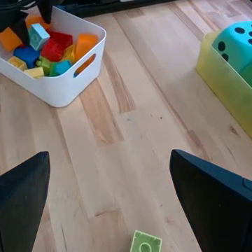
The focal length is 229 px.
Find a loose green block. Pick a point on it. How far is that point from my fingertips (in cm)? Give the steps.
Where the fingertips would meet: at (115, 163), depth ≈ 10.9 cm
Loose green block: at (144, 242), depth ≈ 25.8 cm
Forward = object depth - fingertip depth = 25.8 - 10.9 = 14.9 cm
Right of the fingertips ≈ 4.7 cm
Down from the fingertips ≈ 11.6 cm
Distance = sqrt(forward^2 + right^2 + down^2) = sqrt(14.9^2 + 4.7^2 + 11.6^2) = 19.5 cm
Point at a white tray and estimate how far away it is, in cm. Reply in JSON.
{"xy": [54, 90], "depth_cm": 34.2}
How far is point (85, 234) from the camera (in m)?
0.28
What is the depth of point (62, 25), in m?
0.42
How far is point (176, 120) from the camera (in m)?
0.37
